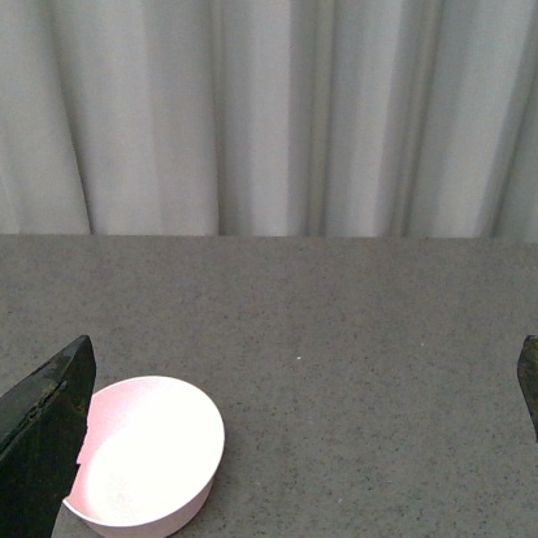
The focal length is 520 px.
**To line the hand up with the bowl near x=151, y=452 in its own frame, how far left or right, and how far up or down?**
Left: 0.091 m, down: 0.290 m.

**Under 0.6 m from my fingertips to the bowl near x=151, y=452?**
Yep.

